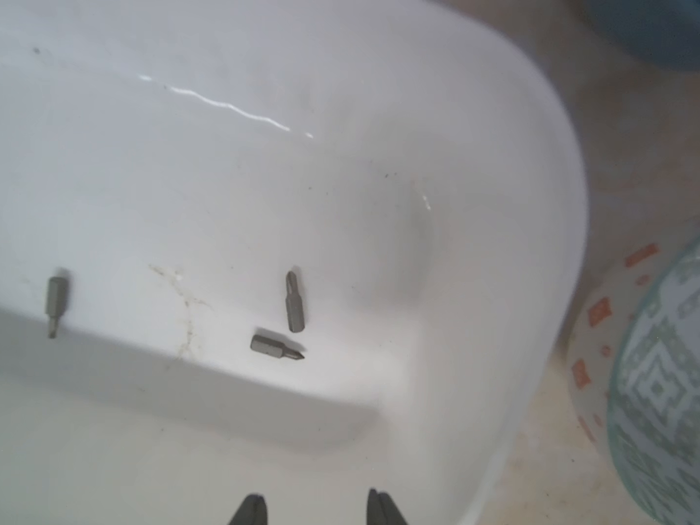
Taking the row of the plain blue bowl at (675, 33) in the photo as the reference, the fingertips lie below it.
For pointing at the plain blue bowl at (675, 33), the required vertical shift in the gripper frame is up.
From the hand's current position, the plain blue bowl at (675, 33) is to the right.
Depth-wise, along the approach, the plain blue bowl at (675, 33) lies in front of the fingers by 6.6 centimetres.
